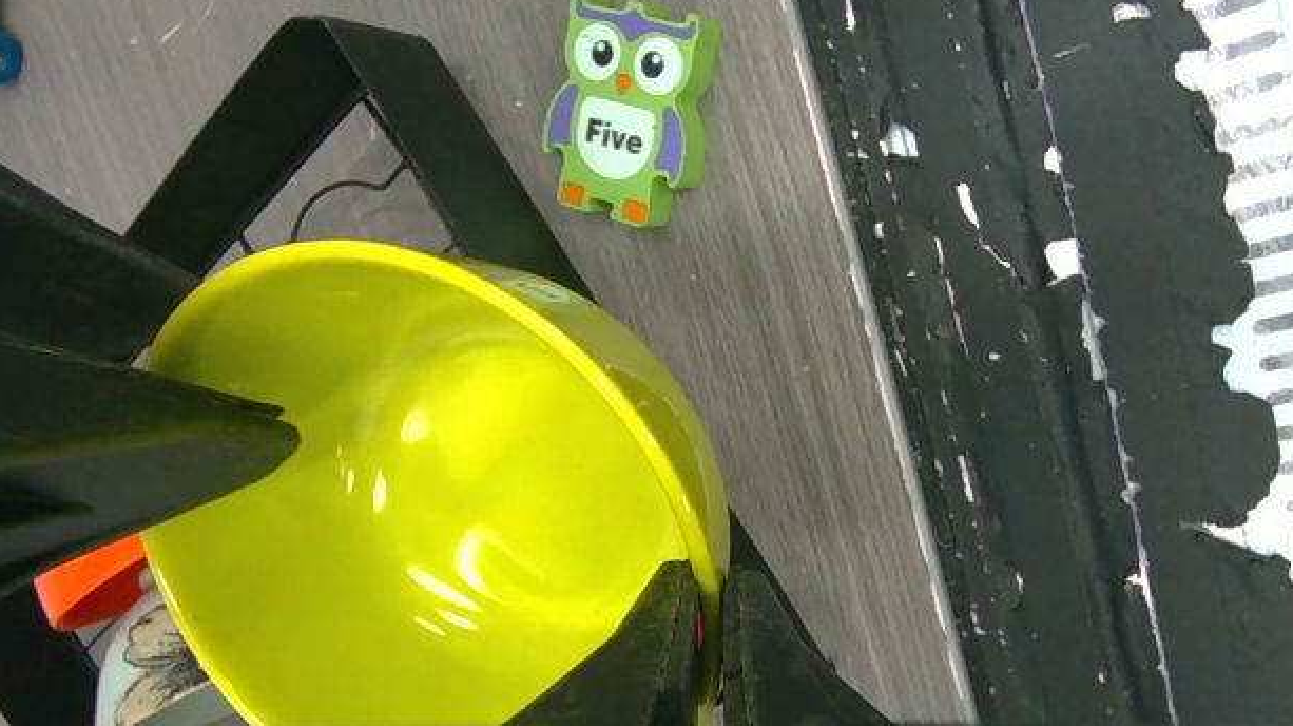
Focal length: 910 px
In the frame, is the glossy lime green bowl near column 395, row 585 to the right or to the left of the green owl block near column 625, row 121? Left.
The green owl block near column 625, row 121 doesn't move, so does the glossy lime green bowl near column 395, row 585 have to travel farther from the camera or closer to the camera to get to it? Farther.
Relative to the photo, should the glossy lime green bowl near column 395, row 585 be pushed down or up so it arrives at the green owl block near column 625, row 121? Up.
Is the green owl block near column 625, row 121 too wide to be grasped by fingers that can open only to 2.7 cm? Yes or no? Yes.
